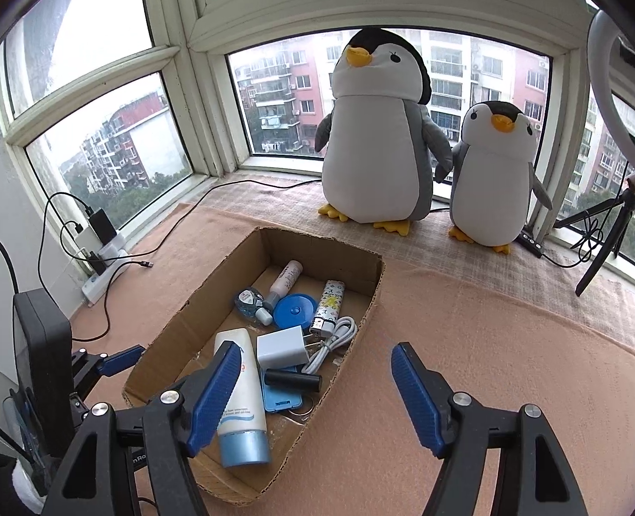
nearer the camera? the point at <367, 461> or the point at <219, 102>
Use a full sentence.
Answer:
The nearer to the camera, of the point at <367, 461> and the point at <219, 102>, is the point at <367, 461>.
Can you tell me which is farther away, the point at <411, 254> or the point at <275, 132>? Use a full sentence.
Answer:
Of the point at <411, 254> and the point at <275, 132>, the camera is farther from the point at <275, 132>.
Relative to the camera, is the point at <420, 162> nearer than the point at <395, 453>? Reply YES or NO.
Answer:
NO.
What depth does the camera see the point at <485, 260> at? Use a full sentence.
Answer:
In camera coordinates, the point at <485, 260> has a depth of 0.316 metres.
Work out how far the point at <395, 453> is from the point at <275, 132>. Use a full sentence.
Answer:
The actual distance between the point at <395, 453> and the point at <275, 132> is close to 0.637 metres.
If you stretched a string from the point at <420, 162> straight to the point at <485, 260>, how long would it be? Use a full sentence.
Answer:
Measured point to point, the point at <420, 162> and the point at <485, 260> are 0.166 metres apart.
